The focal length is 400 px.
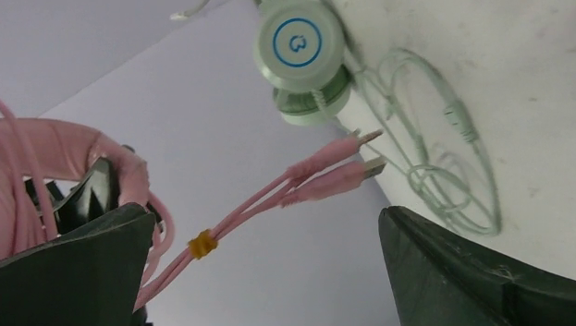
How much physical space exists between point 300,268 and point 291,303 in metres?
0.066

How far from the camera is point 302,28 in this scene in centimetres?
42.3

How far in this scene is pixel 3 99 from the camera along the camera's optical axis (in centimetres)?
77.9

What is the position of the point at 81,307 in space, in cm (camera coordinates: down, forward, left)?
(3.4, 9.4, 4.9)

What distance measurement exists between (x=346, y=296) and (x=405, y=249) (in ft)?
2.189

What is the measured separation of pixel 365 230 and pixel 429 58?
1.710 ft

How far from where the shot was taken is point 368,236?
76.3cm

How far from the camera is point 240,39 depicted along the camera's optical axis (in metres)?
0.857

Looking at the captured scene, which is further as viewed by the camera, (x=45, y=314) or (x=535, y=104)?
(x=535, y=104)

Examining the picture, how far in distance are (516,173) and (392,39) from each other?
141mm

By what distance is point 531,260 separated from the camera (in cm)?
30.4

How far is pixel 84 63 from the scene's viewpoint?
2.668ft

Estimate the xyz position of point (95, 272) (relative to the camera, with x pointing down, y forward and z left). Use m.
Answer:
(0.028, 0.101, 0.049)

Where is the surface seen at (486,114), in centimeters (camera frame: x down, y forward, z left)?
(-3.1, 25.5, -12.4)

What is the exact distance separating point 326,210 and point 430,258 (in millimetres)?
677

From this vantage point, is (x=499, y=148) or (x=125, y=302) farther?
(x=499, y=148)

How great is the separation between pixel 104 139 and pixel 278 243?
520 millimetres

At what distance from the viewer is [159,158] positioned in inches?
32.67

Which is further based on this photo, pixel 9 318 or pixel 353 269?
pixel 353 269

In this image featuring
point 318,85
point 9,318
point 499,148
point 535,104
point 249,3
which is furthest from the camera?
point 249,3

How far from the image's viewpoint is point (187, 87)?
0.851 metres

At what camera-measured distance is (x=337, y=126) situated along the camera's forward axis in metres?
0.803

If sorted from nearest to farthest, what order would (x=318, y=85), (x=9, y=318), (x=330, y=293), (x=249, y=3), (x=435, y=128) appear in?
(x=9, y=318)
(x=435, y=128)
(x=318, y=85)
(x=330, y=293)
(x=249, y=3)
